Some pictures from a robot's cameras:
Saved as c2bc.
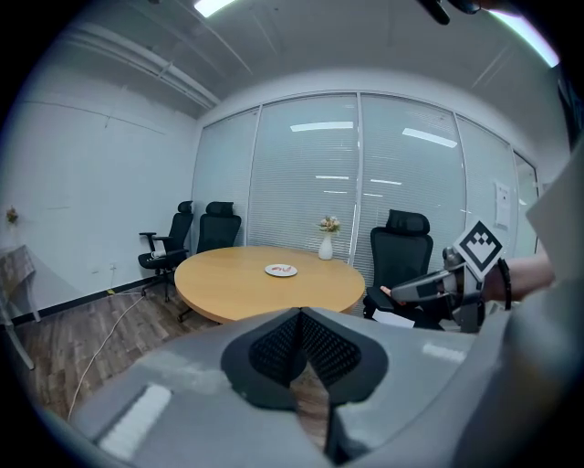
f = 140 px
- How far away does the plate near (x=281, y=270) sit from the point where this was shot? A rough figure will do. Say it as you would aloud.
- six hundred fifty millimetres
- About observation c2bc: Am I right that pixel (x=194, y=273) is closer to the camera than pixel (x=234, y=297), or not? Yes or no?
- no
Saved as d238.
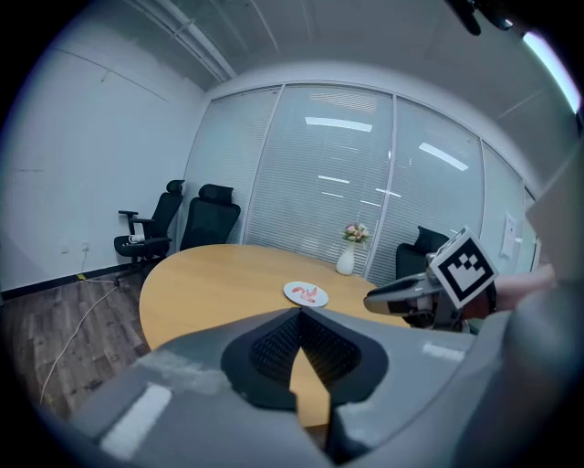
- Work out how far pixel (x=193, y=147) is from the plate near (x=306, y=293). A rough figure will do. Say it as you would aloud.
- two thousand eight millimetres
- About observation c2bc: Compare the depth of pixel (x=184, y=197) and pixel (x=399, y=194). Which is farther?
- pixel (x=184, y=197)
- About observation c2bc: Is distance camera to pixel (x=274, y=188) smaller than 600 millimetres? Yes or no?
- no
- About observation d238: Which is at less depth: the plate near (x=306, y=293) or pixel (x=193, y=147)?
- the plate near (x=306, y=293)
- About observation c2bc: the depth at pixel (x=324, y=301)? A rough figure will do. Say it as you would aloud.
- four hundred seventeen millimetres
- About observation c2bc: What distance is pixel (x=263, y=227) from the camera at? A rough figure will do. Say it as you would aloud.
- one thousand three hundred fifty-five millimetres
